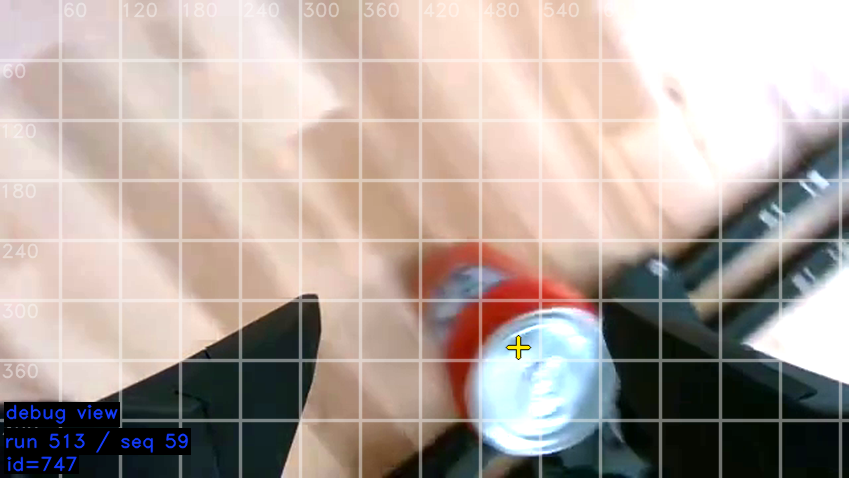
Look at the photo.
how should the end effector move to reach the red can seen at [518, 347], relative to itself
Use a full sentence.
The displacement from the fingertips to the red can seen at [518, 347] in the end-effector frame is 1.8 centimeters right, 2.8 centimeters down and 2.6 centimeters forward.

